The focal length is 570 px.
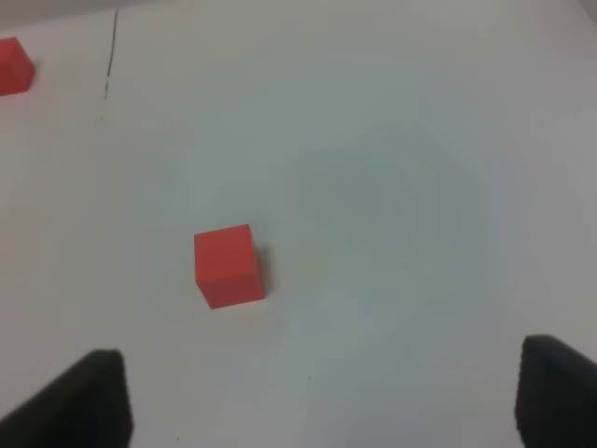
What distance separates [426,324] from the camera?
1.247 ft

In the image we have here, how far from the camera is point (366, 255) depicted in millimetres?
420

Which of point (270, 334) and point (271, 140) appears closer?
point (270, 334)

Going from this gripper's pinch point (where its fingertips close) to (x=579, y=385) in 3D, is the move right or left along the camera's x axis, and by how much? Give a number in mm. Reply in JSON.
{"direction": "right", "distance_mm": 44}

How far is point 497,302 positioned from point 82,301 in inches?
11.54

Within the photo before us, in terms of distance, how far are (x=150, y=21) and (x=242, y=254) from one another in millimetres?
389

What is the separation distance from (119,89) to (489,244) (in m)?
0.383

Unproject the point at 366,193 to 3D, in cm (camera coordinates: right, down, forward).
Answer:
(5.3, -2.5, 45.9)

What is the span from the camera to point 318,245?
431 millimetres

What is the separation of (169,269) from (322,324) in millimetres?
127

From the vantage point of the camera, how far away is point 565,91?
0.514 meters

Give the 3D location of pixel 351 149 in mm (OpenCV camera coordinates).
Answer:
(44, -65, 492)

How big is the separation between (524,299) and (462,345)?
5.6 centimetres

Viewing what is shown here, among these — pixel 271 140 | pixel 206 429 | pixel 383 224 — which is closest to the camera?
pixel 206 429

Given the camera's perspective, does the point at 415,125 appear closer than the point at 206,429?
No

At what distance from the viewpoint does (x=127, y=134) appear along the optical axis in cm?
52.9

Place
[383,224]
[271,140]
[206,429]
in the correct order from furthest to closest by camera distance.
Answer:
[271,140] → [383,224] → [206,429]

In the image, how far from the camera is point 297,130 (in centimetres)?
51.7

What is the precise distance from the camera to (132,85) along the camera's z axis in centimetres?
57.4

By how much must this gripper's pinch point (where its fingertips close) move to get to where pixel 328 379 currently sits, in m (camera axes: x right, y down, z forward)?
(0.016, 0.069, 0.243)

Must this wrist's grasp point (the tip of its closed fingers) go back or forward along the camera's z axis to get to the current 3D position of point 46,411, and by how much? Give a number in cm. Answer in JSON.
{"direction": "back", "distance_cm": 2.9}

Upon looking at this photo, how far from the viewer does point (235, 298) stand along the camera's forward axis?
394mm

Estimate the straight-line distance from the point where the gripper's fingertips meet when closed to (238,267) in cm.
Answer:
25.4

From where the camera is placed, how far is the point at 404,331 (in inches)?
14.90

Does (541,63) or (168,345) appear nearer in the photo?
(168,345)

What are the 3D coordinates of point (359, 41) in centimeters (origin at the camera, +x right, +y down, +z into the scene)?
(6.1, -19.0, 59.3)

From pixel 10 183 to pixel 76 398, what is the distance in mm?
453
